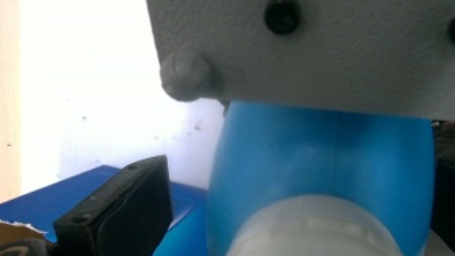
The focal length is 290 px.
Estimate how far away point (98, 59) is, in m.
0.361
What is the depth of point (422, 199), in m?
0.077
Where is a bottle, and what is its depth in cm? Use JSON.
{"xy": [322, 190], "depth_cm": 7.0}
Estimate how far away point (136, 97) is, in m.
0.366
